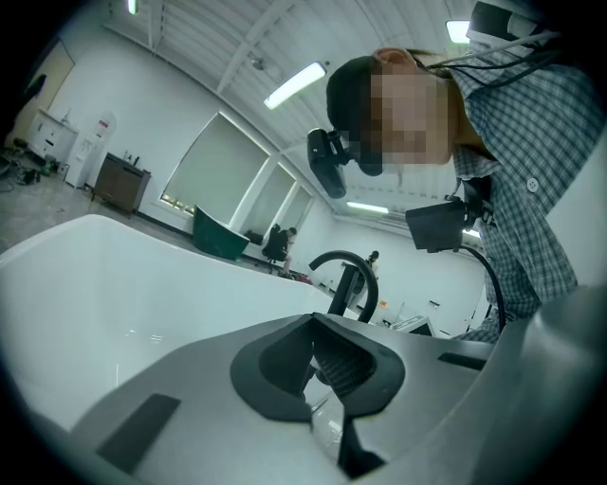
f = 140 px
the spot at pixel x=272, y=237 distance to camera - 395.7cm
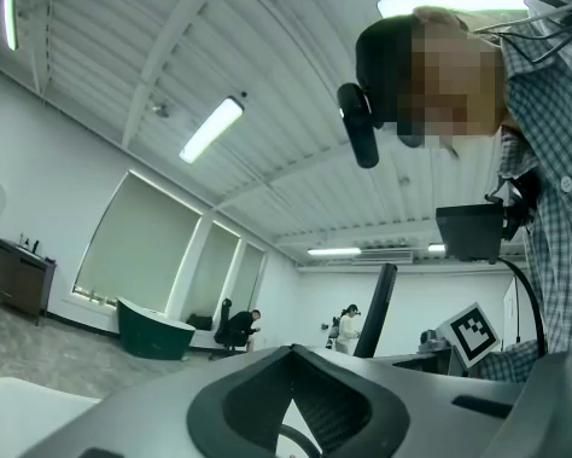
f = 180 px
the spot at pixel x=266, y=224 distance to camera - 481.7cm
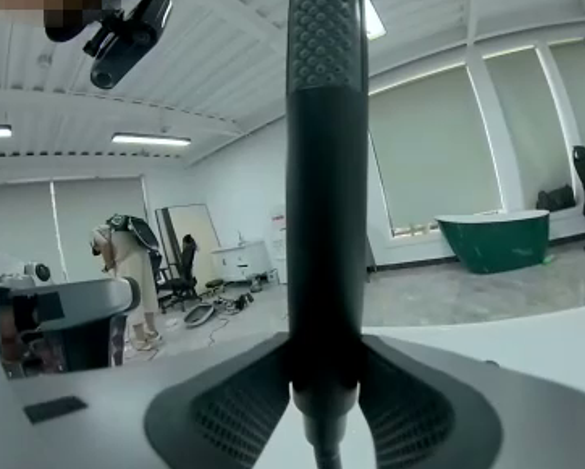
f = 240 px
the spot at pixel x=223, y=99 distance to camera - 369.4cm
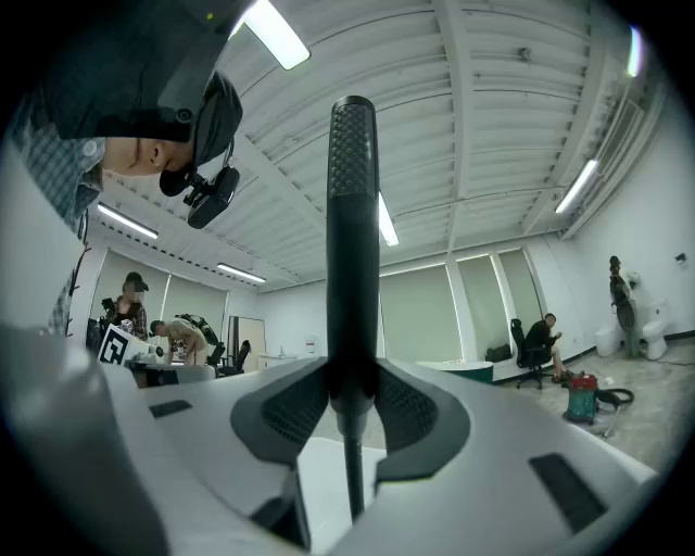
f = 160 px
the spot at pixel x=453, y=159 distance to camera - 178.1cm
